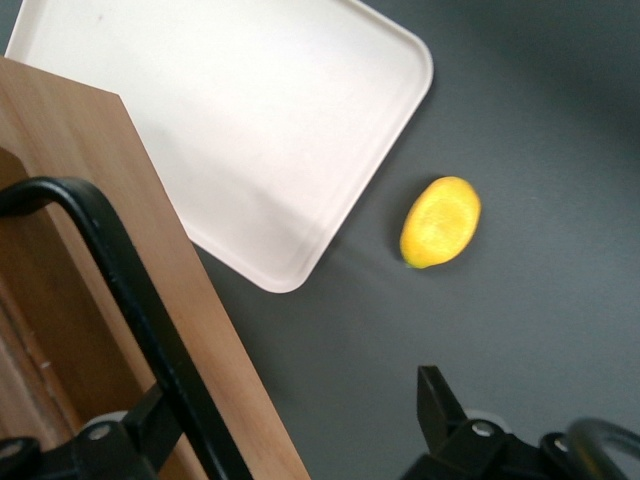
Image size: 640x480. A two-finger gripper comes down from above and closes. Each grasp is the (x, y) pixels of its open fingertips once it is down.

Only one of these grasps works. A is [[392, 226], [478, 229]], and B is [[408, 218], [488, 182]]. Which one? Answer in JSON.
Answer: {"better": "A", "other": "finger_hits_object"}

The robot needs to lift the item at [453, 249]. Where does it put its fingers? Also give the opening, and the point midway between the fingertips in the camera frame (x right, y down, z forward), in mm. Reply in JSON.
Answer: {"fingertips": [[399, 203], [472, 242]], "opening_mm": 75, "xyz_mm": [101, -16, 350]}

